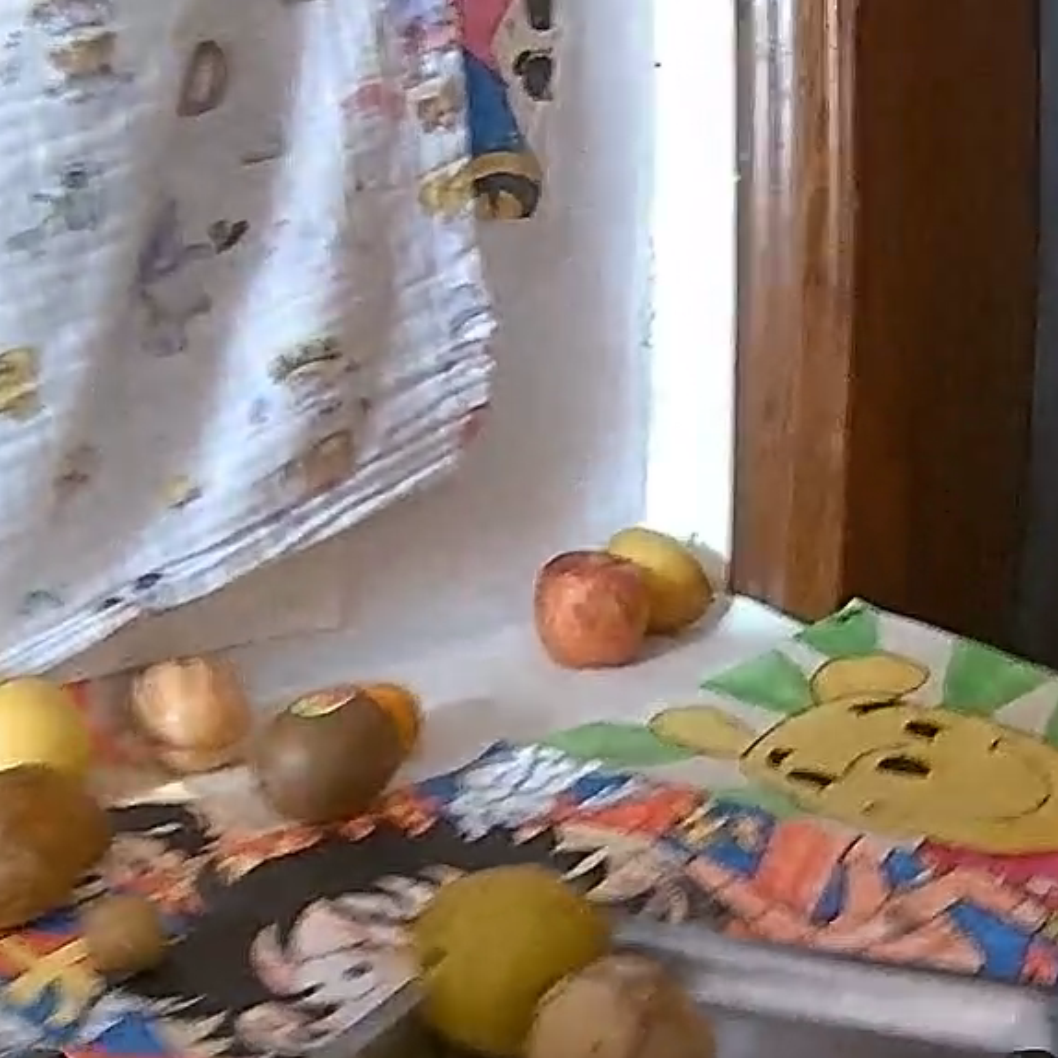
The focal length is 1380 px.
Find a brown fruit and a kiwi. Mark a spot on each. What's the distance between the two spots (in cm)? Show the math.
Brown fruit: at (6, 845), depth ~ 43.4 cm
Kiwi: at (319, 754), depth ~ 52.4 cm
Difference across the image ~ 9.7 cm
Depth difference = 52.4 - 43.4 = 9.0 cm
Total distance = sqrt(difference across the image**2 + depth difference**2) = sqrt(9.7**2 + 9.0**2) = 13.2 cm
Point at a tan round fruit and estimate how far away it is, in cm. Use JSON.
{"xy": [614, 1055], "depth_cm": 32.5}
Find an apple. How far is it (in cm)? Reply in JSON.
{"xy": [588, 605], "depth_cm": 70.2}
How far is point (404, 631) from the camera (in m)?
0.730
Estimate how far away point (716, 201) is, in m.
0.737
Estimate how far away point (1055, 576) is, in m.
0.880
